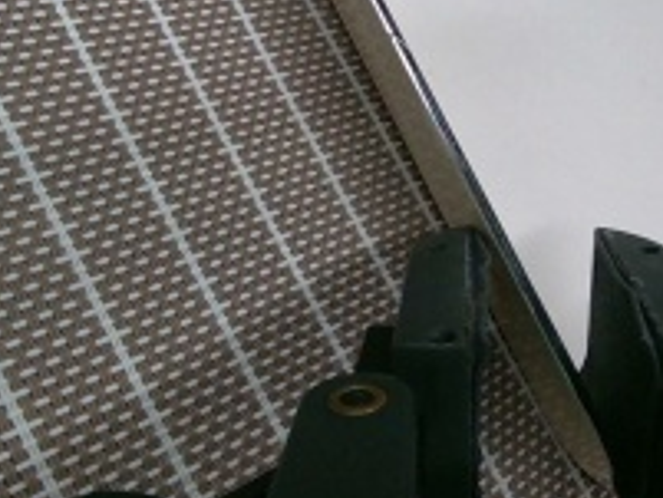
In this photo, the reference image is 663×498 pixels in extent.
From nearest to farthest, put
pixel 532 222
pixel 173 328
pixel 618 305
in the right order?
pixel 618 305
pixel 173 328
pixel 532 222

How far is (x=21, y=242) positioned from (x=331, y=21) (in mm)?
62

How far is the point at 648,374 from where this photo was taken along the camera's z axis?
67mm

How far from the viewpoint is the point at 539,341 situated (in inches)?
3.63

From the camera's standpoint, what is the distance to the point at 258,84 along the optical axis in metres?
0.117

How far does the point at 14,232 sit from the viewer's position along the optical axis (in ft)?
0.318

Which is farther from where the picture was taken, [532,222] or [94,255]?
[532,222]

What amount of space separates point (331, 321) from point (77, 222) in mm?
36

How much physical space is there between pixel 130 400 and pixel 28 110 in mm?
41

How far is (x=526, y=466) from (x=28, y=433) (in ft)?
0.222

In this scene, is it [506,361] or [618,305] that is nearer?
[618,305]

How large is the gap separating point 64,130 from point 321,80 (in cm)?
4.0

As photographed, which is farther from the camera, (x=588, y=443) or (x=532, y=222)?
(x=532, y=222)

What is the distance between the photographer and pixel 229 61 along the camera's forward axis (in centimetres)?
11.7

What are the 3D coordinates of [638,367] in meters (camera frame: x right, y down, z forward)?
(0.032, 0.012, 0.070)

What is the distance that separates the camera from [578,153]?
138mm

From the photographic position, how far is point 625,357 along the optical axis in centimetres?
7.4

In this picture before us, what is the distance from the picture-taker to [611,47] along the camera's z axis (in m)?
0.152

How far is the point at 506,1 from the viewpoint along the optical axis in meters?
0.145

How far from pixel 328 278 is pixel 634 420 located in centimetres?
5.1

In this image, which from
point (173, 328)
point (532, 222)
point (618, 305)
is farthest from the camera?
point (532, 222)

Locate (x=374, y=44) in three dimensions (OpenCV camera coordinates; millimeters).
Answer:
(7, -31, 111)

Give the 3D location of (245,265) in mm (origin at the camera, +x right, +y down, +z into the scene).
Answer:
(-11, 2, 105)
